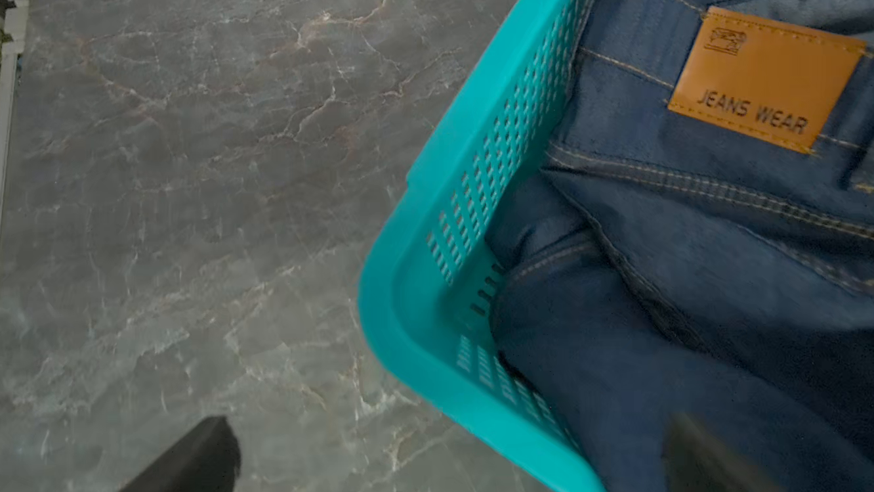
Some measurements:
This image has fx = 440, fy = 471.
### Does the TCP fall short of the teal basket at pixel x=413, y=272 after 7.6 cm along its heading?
yes

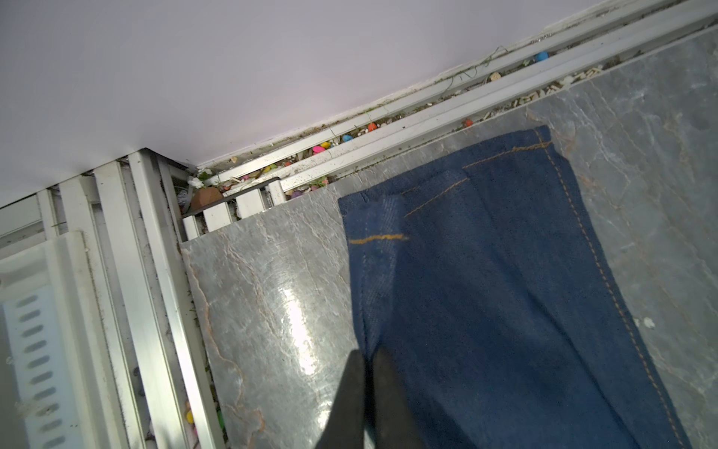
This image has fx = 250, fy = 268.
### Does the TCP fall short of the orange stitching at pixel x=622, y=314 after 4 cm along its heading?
yes

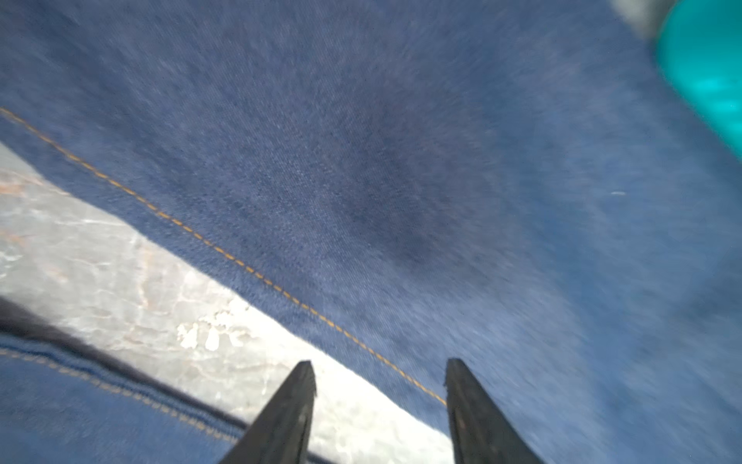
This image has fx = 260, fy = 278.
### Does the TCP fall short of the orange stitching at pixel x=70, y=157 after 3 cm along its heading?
yes

